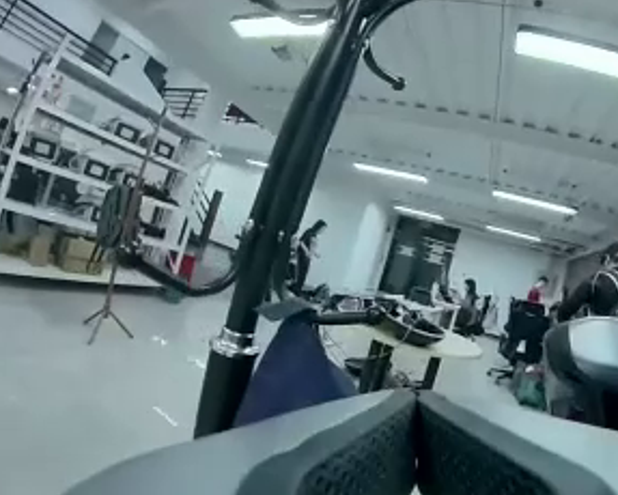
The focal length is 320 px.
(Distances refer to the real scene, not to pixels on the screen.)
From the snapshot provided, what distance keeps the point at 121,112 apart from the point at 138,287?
72.80 inches

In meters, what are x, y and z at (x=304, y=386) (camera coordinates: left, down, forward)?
(0.008, 0.123, 0.284)

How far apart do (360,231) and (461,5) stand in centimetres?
363.7

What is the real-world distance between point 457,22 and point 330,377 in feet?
8.288

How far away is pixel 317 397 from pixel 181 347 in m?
2.668

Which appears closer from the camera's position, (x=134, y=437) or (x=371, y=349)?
(x=134, y=437)

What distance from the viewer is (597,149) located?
2.303m

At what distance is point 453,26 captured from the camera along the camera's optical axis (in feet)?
6.294

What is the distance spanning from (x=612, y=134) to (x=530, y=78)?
1063 millimetres

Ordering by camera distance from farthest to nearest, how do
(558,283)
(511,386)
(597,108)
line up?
1. (558,283)
2. (511,386)
3. (597,108)

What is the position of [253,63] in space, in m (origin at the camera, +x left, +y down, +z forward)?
(0.753, -2.149, 3.665)

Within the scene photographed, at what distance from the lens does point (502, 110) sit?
2.627 meters

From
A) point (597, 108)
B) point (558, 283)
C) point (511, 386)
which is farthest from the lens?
point (558, 283)

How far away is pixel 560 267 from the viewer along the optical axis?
4032 mm

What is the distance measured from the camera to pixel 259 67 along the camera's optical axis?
372.7 cm

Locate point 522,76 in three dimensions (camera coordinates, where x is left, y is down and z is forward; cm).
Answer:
(-163.2, -141.3, 202.9)

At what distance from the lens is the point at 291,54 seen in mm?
2618

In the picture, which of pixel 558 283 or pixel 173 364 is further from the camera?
pixel 558 283

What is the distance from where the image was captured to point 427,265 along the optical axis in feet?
16.539

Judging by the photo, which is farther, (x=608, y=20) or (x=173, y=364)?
(x=173, y=364)

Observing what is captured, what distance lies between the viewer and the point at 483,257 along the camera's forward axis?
467.5cm

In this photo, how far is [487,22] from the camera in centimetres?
171.1

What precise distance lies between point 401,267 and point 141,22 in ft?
16.151
